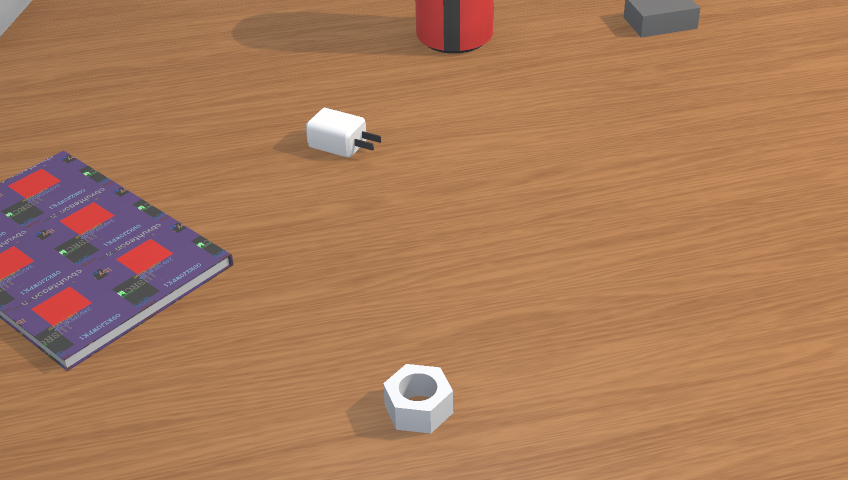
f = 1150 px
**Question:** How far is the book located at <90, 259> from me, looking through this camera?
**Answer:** 84.7 cm or so.

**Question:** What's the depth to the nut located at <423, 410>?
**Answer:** Looks like 70.7 cm.

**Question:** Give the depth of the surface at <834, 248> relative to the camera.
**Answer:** 85.3 cm.

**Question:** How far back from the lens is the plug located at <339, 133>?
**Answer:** That's 94.8 cm.

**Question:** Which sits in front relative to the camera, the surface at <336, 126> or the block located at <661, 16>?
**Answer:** The surface at <336, 126>, I think.

